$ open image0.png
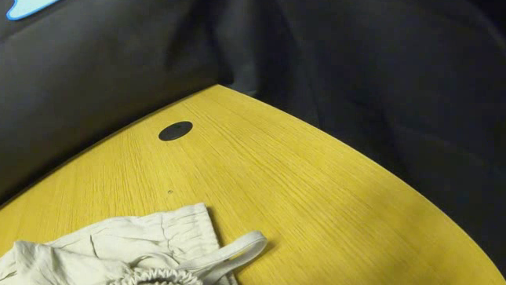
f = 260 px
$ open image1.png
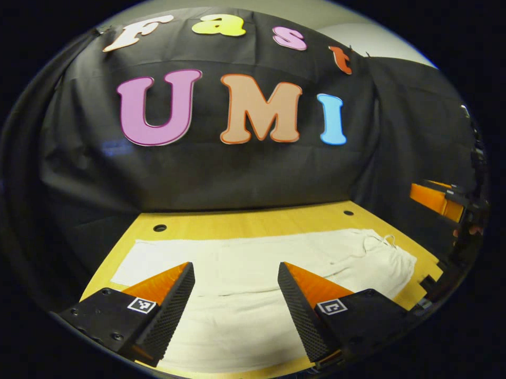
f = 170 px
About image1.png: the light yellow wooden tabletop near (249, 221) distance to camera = 63.9 cm.
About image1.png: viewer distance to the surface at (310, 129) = 62.2 cm.
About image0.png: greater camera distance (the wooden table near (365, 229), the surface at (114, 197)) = The surface at (114, 197).
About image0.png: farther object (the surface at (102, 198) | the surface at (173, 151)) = The surface at (173, 151).
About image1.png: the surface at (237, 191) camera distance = 65.7 cm.
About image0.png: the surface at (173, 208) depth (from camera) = 21.4 cm.
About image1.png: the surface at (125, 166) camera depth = 49.2 cm.
